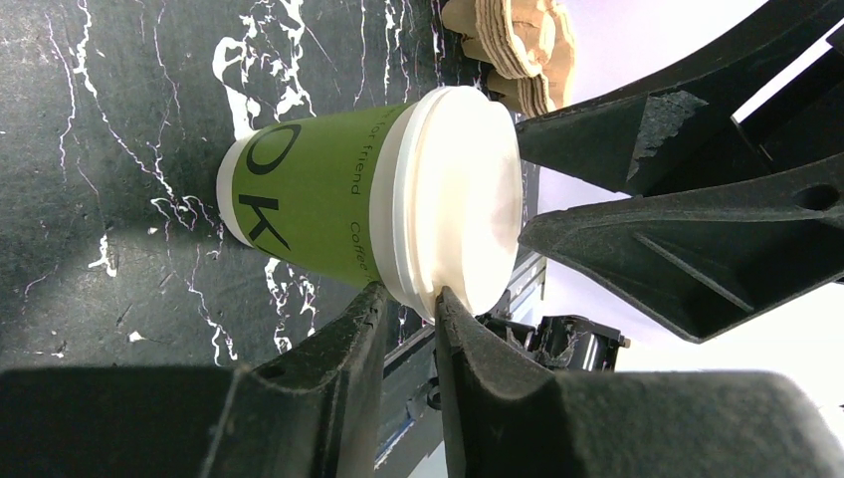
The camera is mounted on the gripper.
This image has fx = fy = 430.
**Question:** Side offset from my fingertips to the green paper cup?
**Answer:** About 1.1 cm to the left, I think.

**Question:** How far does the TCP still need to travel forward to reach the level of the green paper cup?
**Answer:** 1.7 cm along the approach axis.

